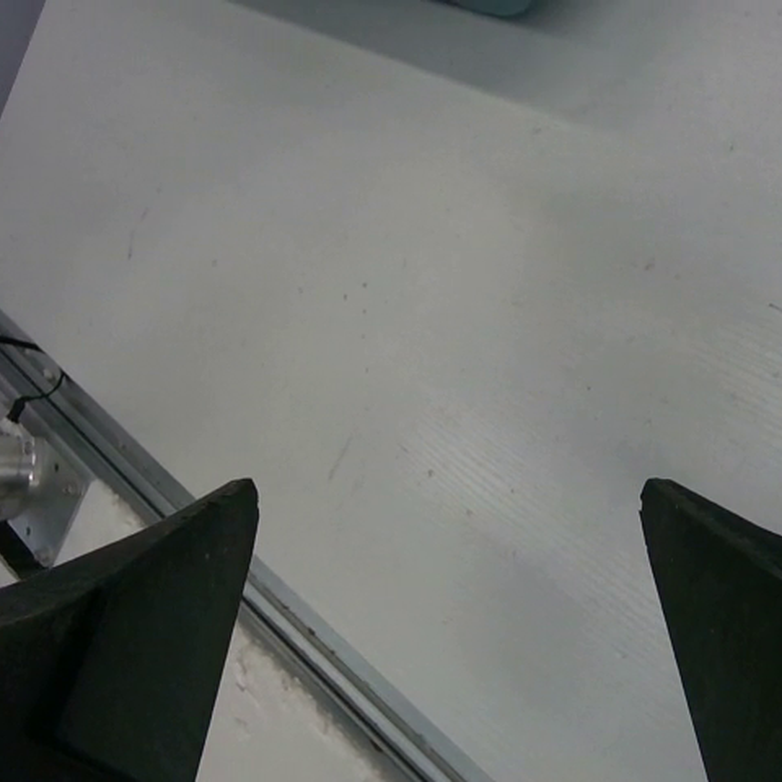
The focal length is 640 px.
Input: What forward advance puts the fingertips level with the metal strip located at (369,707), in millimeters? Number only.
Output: 28
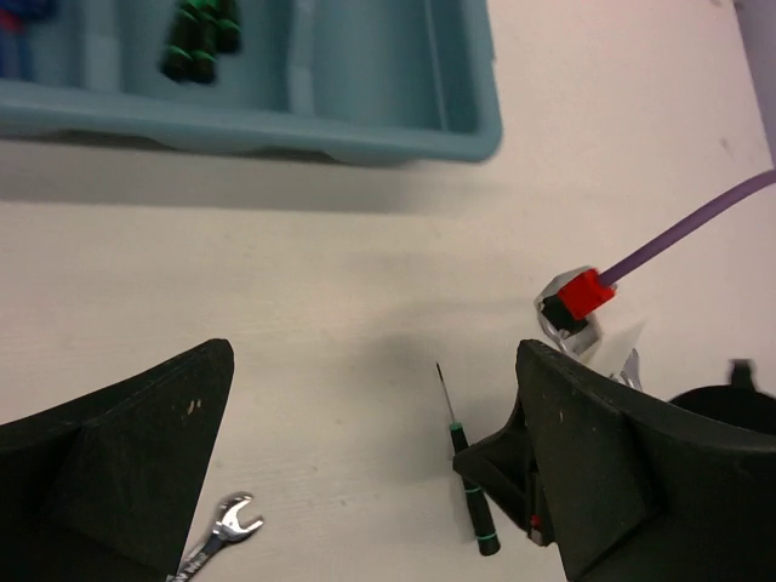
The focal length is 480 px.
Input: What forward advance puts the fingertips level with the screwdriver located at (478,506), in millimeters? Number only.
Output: 23
